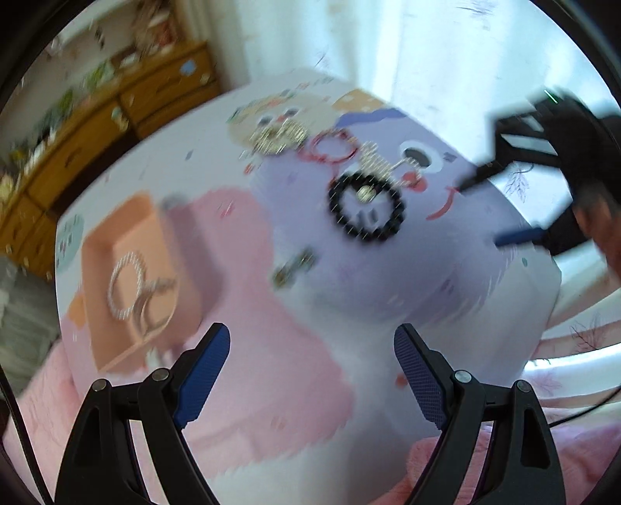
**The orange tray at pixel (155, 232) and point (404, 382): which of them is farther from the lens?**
The orange tray at pixel (155, 232)

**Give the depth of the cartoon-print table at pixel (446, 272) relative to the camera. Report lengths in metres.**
0.226 metres

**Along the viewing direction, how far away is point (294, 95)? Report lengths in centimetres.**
35.9 centimetres

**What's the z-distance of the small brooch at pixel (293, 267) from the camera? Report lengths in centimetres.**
23.3 centimetres

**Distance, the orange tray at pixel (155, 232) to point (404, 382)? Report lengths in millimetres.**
324 millimetres

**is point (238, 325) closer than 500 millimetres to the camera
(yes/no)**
Yes

